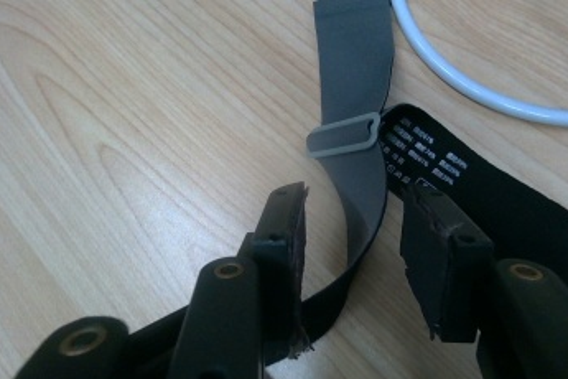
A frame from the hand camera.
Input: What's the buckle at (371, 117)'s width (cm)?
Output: I'd say 1.0 cm.
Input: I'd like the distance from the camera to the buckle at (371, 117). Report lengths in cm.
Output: Somewhere near 10.8 cm.
